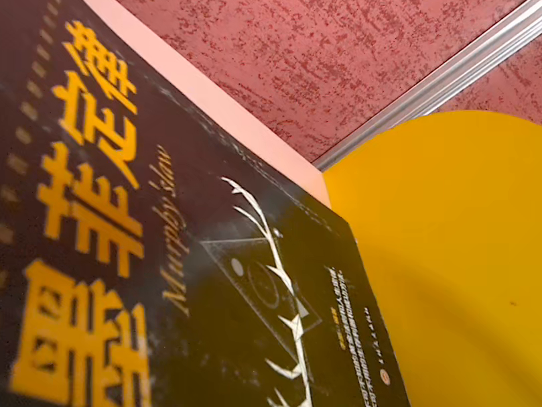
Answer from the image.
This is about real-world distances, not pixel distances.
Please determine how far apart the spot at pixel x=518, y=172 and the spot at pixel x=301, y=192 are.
~0.108 metres

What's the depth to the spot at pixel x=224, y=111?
0.247 metres from the camera.

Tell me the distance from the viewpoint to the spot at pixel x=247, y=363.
Around 0.130 metres.

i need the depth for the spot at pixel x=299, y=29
Somewhere near 0.489 metres.

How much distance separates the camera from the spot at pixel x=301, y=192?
The camera is 0.242 metres from the spot at pixel x=301, y=192.

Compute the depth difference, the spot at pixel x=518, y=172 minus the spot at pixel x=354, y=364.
By about 0.045 metres.

